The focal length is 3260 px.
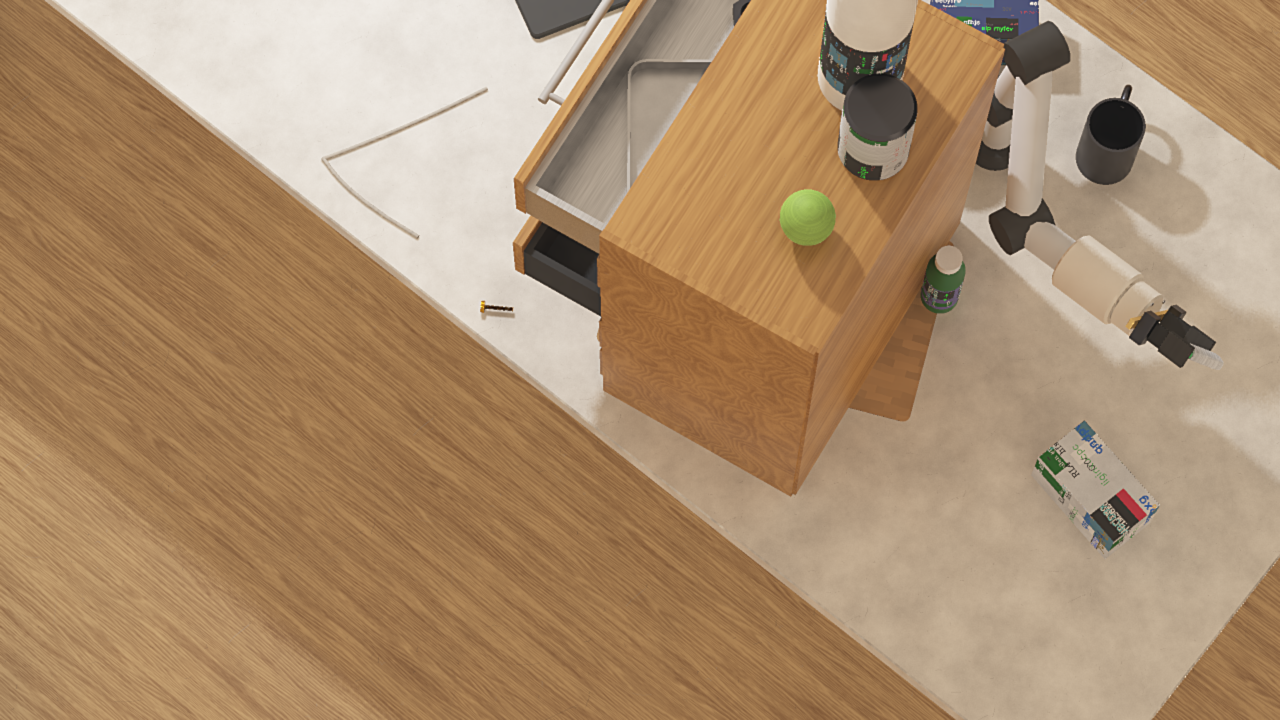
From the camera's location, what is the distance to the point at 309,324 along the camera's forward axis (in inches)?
177.52

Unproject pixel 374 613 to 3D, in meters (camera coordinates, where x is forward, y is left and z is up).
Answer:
(4.374, 0.357, -0.340)

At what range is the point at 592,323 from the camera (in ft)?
12.491

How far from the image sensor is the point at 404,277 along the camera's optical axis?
3827 millimetres

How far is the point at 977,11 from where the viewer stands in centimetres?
385.5

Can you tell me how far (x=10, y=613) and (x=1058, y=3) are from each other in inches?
67.11

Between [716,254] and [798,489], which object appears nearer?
[716,254]

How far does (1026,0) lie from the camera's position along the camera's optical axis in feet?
12.664

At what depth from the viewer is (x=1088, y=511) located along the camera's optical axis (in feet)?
11.998

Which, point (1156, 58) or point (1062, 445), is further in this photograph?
point (1156, 58)

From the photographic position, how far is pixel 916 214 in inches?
134.61

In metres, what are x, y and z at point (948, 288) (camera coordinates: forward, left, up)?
(3.732, -0.353, 0.082)

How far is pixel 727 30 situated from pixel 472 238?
501mm

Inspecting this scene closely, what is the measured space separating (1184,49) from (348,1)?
52.49 inches

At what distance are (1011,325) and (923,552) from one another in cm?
29.7

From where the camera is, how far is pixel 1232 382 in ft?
12.420

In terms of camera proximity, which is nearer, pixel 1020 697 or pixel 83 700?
pixel 1020 697
